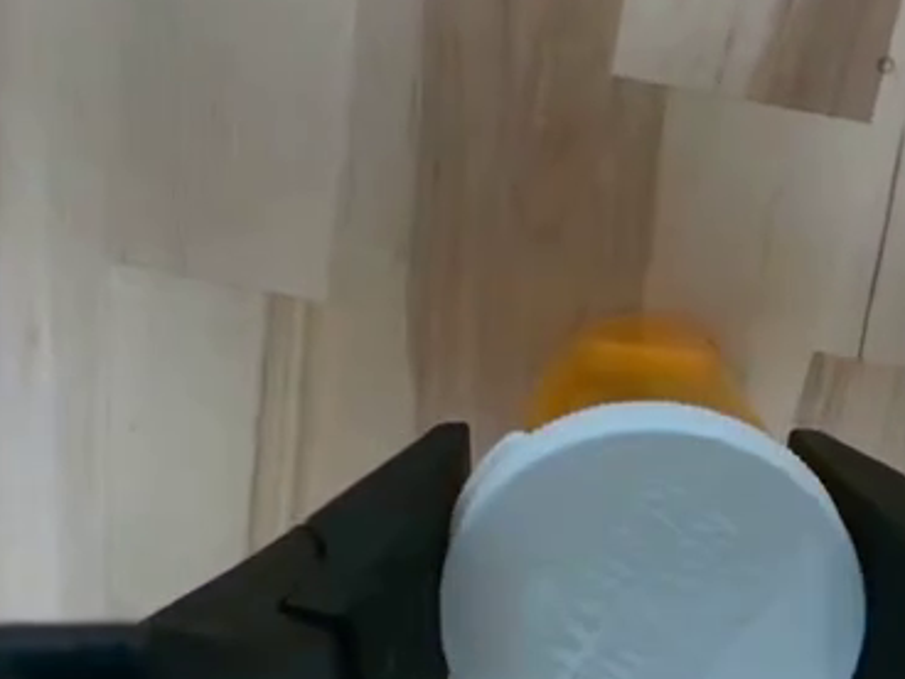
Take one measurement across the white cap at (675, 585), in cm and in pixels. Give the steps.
Physical size ≈ 4.2 cm
Edge pixels: (443, 585), (861, 585)
Apparent size = 861 − 443 = 418 px
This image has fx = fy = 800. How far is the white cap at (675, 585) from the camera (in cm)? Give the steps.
Distance = focal length × physical size / apparent size = 800 × 4.2 / 418 = 8.0 cm
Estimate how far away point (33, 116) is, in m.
0.14
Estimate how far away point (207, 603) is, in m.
0.06
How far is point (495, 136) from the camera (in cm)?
13.6
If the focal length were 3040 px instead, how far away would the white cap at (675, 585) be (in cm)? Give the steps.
Distance = focal length × physical size / apparent size = 3040 × 4.2 / 418 = 30.5 cm
